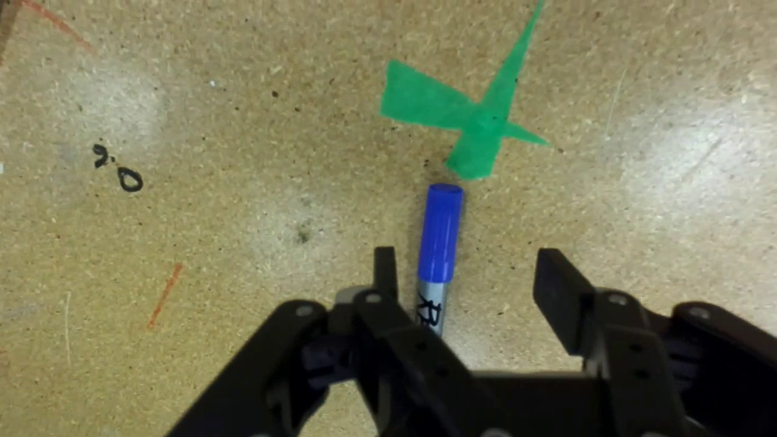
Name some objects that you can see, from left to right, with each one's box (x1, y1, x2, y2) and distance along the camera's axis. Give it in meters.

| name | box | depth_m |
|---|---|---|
| green tape | [381, 0, 547, 180] | 0.202 |
| blue marker | [416, 184, 463, 336] | 0.205 |

